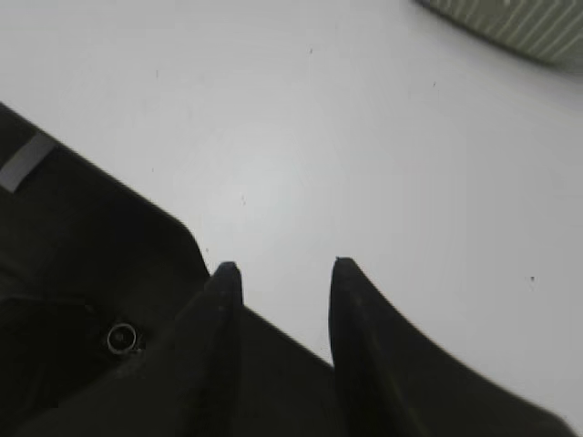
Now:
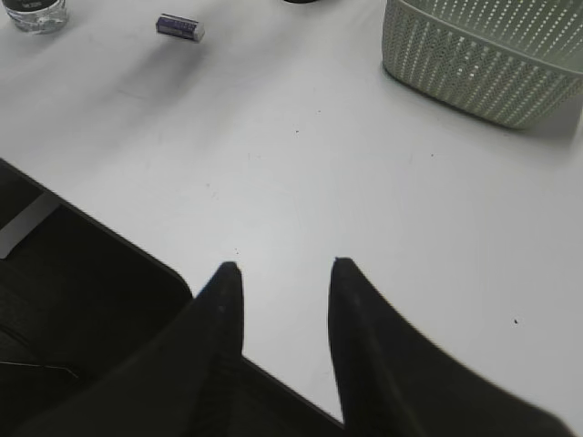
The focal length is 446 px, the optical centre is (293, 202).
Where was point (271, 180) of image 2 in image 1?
[279, 121]
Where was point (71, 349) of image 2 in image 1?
[84, 276]
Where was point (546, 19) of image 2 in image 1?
out of view
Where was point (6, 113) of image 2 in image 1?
out of view
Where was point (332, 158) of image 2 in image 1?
[347, 96]
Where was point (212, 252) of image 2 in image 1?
[218, 199]
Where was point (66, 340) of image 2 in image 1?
[79, 268]
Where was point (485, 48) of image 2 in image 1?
out of view
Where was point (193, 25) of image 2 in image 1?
out of view
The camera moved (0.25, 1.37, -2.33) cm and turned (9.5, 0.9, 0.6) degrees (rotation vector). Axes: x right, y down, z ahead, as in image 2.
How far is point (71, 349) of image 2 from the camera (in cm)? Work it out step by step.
Same point in image 1: (84, 276)
Lens distortion: small
Without the rotation = (84, 276) rotated by (-9.5, -0.9, -0.6) degrees = (67, 358)
Shift in y = 358 - 349 = 9 px, too small to triangulate
Depth by eye: about 96.0 cm
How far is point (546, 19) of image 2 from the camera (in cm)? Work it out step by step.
Same point in image 1: out of view, so can't triangulate
Depth by eye: about 47.3 cm
